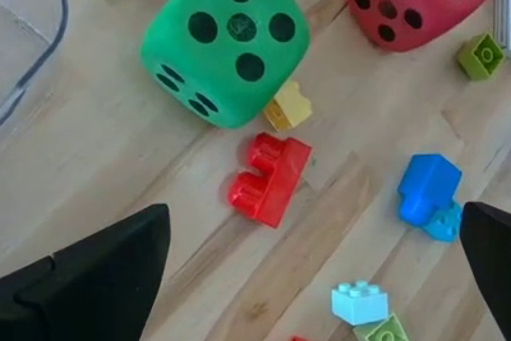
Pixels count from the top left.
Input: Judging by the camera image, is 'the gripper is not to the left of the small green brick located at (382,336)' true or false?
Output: False
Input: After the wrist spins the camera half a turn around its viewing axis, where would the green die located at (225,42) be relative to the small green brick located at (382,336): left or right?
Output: Right
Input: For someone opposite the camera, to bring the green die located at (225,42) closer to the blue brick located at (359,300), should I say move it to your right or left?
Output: Left
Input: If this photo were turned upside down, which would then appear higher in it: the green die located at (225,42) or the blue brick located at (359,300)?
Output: The blue brick
